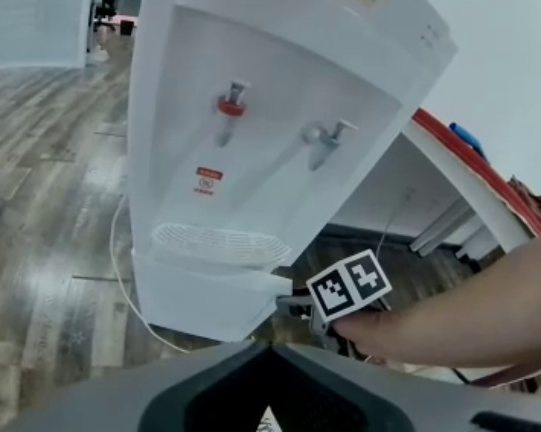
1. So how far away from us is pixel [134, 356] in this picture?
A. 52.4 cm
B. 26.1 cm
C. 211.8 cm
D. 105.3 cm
A. 52.4 cm
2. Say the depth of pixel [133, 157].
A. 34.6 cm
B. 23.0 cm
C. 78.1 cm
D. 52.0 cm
B. 23.0 cm
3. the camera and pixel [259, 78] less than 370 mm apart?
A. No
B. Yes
B. Yes
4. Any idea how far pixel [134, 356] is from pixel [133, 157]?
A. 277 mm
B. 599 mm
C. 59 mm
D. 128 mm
B. 599 mm
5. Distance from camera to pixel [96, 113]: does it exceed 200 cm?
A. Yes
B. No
B. No
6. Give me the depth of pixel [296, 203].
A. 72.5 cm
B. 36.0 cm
B. 36.0 cm
